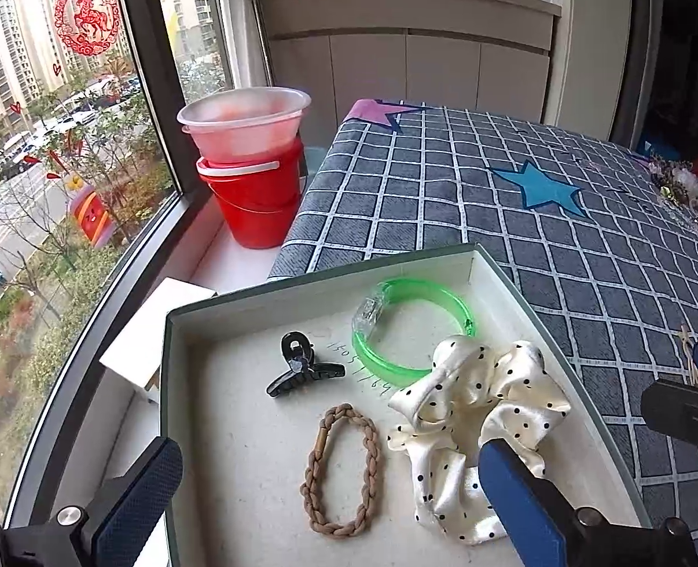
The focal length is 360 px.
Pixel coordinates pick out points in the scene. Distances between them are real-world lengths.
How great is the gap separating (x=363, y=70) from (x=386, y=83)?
10.6 centimetres

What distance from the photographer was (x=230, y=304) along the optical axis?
0.212 m

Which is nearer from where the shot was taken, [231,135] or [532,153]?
[532,153]

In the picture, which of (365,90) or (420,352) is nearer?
(420,352)

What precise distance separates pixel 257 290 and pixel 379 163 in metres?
0.252

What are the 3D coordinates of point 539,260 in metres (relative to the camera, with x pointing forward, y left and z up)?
(0.276, -0.163, 0.024)

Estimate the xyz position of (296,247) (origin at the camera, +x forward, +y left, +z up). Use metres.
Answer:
(0.286, 0.042, 0.029)

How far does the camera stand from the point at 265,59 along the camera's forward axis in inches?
46.21

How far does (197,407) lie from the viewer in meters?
0.182

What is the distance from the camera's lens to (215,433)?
0.568ft

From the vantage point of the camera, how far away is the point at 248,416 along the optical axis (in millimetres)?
180

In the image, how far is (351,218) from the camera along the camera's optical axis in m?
0.316

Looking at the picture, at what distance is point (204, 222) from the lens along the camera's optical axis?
3.873 ft

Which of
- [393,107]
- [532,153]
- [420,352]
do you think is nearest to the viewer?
[420,352]

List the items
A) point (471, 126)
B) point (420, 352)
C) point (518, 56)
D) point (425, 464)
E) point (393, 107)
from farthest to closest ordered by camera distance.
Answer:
1. point (518, 56)
2. point (393, 107)
3. point (471, 126)
4. point (420, 352)
5. point (425, 464)

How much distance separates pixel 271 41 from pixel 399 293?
1.405m

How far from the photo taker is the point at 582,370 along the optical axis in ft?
0.651

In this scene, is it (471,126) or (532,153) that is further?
(471,126)

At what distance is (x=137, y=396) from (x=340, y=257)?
2.675ft

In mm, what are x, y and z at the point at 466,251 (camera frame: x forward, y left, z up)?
(235, -80, 23)

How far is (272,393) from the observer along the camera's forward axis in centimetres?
18.3

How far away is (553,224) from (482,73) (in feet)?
4.019

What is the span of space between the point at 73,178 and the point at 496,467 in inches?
37.97
